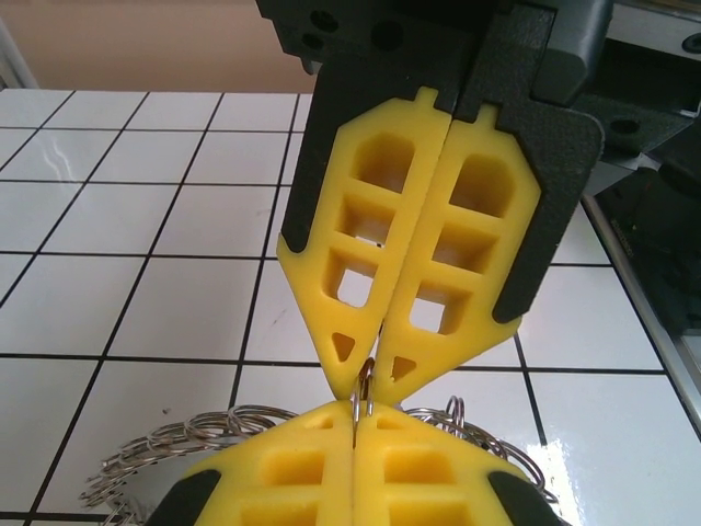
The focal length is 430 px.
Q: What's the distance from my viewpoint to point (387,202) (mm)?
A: 85 mm
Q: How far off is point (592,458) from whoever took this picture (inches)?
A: 10.3 in
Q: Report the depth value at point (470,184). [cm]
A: 9.0 cm
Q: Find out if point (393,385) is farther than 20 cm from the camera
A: Nope
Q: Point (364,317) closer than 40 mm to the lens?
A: Nope
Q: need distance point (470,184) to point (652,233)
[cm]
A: 35.8 cm
